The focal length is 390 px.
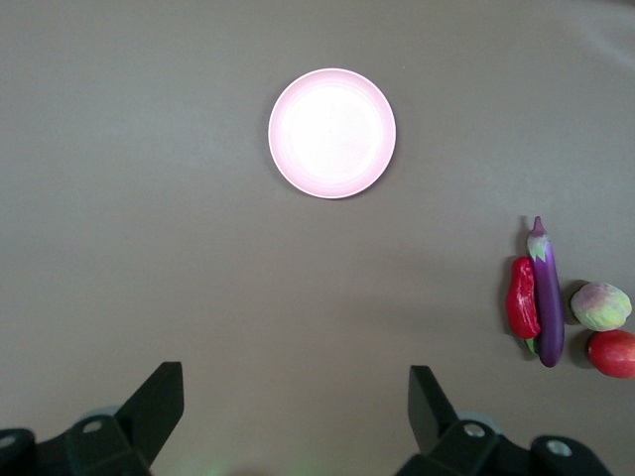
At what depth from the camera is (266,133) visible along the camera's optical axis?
0.623 m

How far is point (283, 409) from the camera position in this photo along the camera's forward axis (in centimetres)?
68.1

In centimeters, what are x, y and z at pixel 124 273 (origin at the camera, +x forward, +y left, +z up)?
(65.3, 33.5, -5.3)

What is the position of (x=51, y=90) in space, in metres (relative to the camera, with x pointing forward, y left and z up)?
(0.618, 0.437, 0.246)

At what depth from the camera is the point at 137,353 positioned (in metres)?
0.670

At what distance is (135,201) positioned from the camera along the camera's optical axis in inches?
25.14

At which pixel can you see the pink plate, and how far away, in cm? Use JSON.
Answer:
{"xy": [332, 133], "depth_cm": 61.7}

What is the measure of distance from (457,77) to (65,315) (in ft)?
2.530

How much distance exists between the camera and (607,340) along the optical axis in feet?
2.054

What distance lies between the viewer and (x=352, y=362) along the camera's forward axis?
2.197 ft

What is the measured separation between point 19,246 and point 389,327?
646 millimetres

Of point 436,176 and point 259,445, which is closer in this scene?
point 436,176

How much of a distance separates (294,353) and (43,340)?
44.1 cm

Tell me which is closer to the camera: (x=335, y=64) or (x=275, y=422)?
(x=335, y=64)

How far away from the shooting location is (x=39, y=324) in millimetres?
665

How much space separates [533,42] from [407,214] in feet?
1.102

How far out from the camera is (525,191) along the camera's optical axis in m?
0.634
